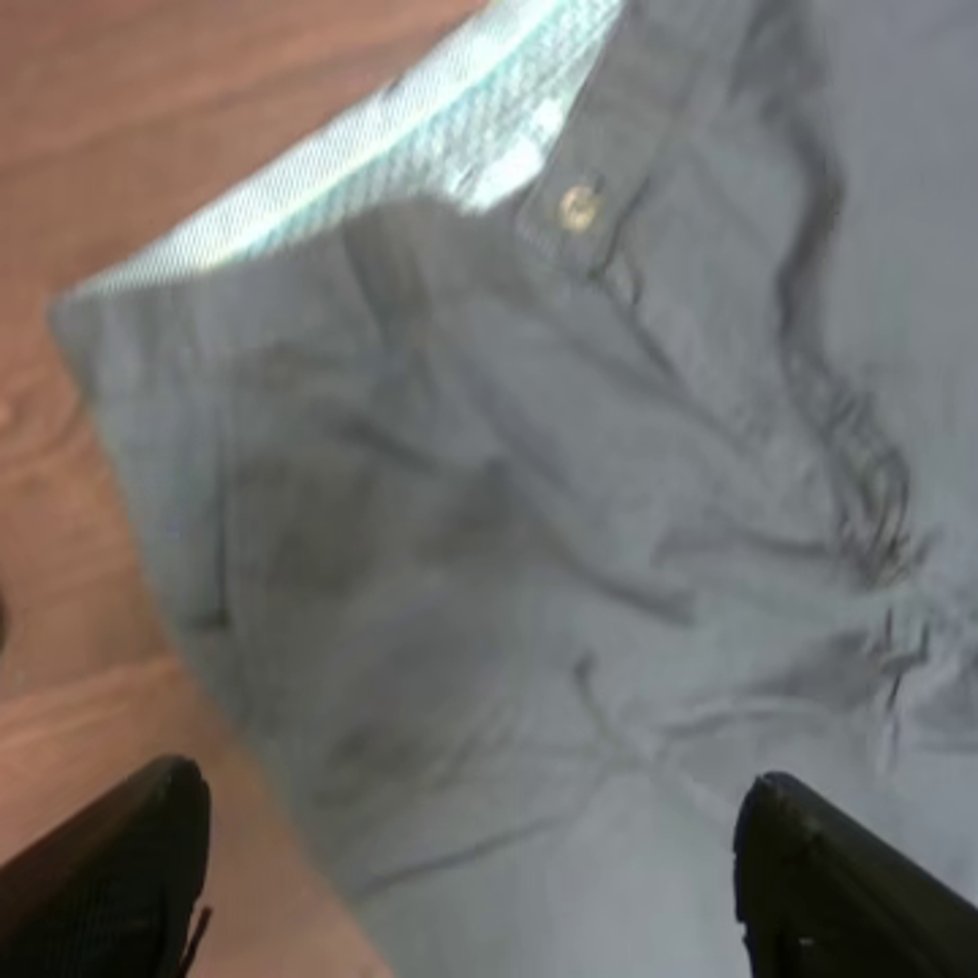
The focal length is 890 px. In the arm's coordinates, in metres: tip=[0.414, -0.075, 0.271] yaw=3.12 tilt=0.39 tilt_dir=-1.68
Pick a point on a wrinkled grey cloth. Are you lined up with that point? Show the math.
Wrinkled grey cloth: pixel (791, 474)
Spot straight below the gripper: (452, 527)
Error right in the picture ≈ 0.145 m
Error up in the picture ≈ 0.023 m
Picture right, in the arm's axes = (cos(yaw), sin(yaw)) = (cos(3.12), sin(3.12)) = (-1.000, 0.022)
Picture up, in the arm's axes = (-sin(yaw), cos(yaw)) = (-0.022, -1.000)
Move = error right * picture right + error up * picture up = 0.145 * (-1.000, 0.022) + 0.023 * (-0.022, -1.000) = (-0.146, -0.020) m
Goal = tip + move = (0.414, -0.075) + (-0.146, -0.020) = (0.268, -0.095) m
Length of the move = sqrt((-0.146)^2 + (-0.020)^2) = 0.147 m
Lined up (within 0.02 m)? 0.147 >= 0.02, so no
